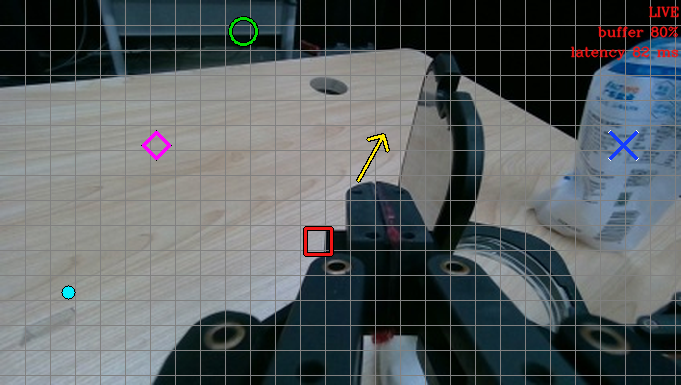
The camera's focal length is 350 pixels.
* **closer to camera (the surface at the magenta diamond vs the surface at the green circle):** The surface at the magenta diamond.
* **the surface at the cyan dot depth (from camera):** 20 centimetres.
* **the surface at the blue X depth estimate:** 25 centimetres.
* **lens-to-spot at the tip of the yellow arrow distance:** 39 centimetres.
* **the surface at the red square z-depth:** 26 centimetres.
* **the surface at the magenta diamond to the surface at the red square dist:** 17 centimetres.
